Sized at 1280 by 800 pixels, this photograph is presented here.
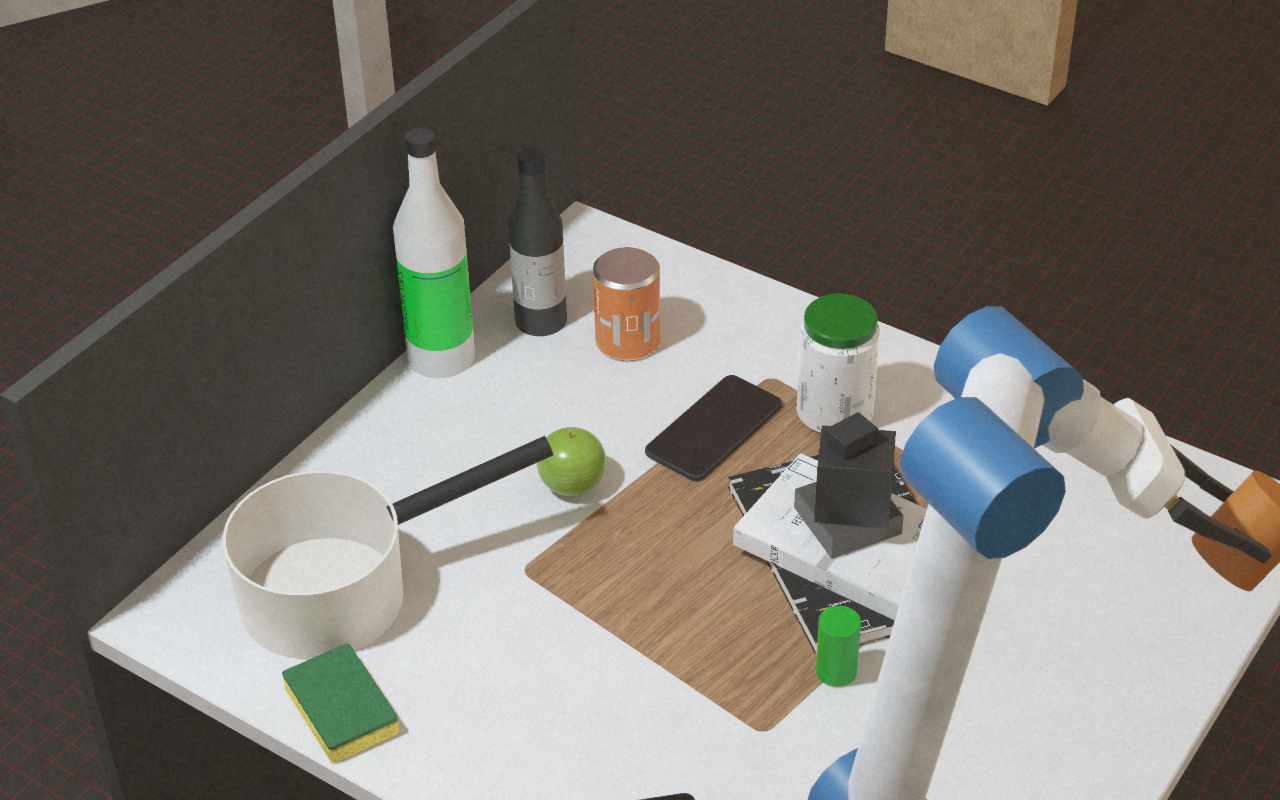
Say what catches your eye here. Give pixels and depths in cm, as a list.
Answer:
- sponge (340, 702): 207.0 cm
- box (855, 484): 213.3 cm

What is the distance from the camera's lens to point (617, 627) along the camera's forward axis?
7.112ft

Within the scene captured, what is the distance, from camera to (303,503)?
87.63 inches

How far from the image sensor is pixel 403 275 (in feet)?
7.774

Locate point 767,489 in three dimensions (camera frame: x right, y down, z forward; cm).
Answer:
(13.3, 9.3, 228.6)

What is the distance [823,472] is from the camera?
2128mm

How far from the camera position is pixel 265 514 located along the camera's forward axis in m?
2.209

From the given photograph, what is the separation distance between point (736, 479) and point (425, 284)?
0.396 metres

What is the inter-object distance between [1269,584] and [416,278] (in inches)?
36.95

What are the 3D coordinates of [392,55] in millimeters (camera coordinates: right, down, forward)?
(-524, -729, 4651)

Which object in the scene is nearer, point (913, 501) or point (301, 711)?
point (301, 711)

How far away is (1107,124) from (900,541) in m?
2.438

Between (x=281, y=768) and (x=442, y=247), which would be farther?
(x=281, y=768)

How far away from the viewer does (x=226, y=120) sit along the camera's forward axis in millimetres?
4480

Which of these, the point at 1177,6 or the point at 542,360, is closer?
the point at 542,360

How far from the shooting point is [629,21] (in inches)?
186.50

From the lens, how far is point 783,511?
2.228 m

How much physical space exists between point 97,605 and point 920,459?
96.9 cm
